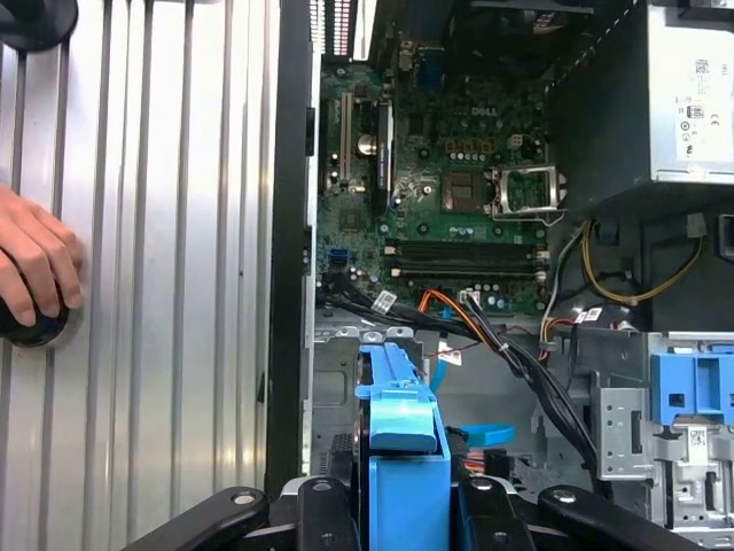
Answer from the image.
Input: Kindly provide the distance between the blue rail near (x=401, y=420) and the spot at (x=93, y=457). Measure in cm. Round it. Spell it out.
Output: Forty-three centimetres.
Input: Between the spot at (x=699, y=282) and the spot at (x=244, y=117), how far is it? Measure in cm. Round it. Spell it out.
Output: Forty-four centimetres.
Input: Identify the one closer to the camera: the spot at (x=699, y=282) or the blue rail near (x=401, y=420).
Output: The blue rail near (x=401, y=420).
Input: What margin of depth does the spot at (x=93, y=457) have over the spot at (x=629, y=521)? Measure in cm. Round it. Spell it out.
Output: Thirty-three centimetres.
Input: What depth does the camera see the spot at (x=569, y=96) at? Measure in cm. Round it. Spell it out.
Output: Forty-three centimetres.
